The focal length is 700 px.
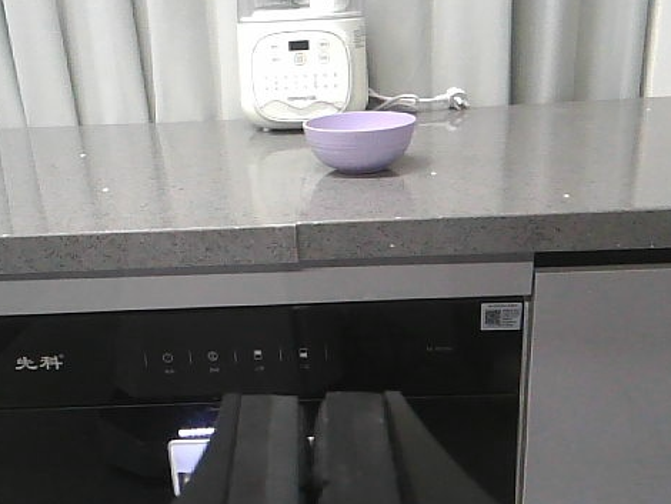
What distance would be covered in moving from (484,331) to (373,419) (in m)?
0.632

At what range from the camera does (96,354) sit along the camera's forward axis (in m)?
0.734

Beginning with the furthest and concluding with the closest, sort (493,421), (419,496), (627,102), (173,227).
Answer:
(627,102)
(493,421)
(173,227)
(419,496)

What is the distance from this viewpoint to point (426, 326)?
2.353 feet

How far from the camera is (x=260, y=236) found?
2.191 feet

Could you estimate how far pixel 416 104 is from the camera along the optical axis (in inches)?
48.39

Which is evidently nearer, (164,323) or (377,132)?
(164,323)

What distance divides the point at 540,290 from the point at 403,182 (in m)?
0.193

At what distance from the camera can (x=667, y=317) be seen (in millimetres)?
712

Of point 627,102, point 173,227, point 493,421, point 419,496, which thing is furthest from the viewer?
point 627,102

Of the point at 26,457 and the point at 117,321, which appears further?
the point at 26,457

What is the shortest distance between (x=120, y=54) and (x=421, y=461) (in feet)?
4.168

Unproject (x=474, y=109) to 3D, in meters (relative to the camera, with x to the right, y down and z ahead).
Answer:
(0.240, -0.247, 1.234)

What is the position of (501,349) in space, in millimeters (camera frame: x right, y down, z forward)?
(169, 99, 726)

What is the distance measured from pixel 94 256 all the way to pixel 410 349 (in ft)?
1.078

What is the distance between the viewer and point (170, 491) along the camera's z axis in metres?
0.792

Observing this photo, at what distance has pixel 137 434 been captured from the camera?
76.6cm

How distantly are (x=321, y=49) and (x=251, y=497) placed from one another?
101.8 centimetres

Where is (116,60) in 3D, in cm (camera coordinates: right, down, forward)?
(-38.8, -33.9, 124.4)

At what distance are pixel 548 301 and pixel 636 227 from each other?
0.105m

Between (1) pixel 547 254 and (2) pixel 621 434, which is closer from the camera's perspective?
(1) pixel 547 254

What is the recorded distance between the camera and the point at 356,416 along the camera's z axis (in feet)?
0.352

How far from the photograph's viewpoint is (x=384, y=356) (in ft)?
2.394
